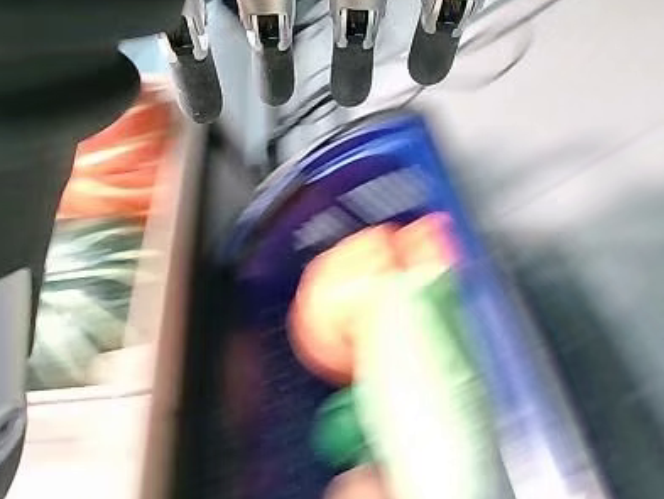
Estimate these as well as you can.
Between point [61, 352] and point [641, 132], what's closest to the camera?
Answer: point [61, 352]
Distance between point [379, 356] and point [318, 239] please
Measure in centimeters. A rough figure will do. Leave out the unit.
Answer: 21
Estimate the real-world distance between point [593, 215] and point [61, 352]. Measure in centimeters. A rough figure will do. Leave out the unit.
Answer: 69
Could you estimate how much farther point [318, 239] is from the camera than point [379, 356] in centimeters? A rough figure will do. Leave out the unit.
Answer: 18
nearer the camera? point [625, 229] or point [81, 80]
Answer: point [81, 80]
How far is point [593, 215] from where the picture was taken in centimeters? A rough figure will do. Leave out the unit.
Answer: 76
Roughly how far is point [641, 132] from point [625, 229] in the actual scene in centimeters? A rough figure will do. Leave out the unit.
Answer: 15
